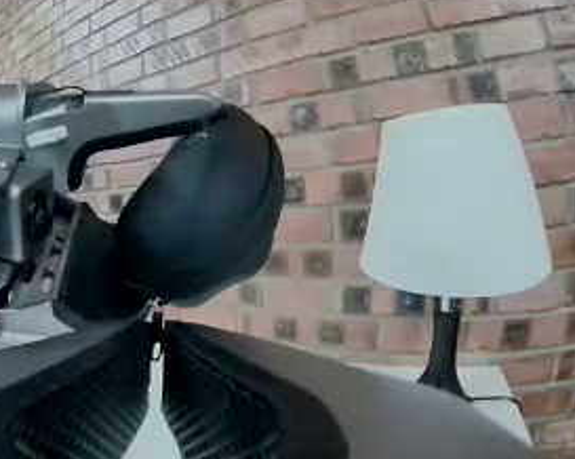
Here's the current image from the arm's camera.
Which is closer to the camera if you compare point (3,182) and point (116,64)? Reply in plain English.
The closer one is point (3,182).

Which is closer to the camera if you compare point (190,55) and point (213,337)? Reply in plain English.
The closer one is point (213,337).

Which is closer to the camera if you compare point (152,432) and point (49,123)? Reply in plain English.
The closer one is point (49,123).

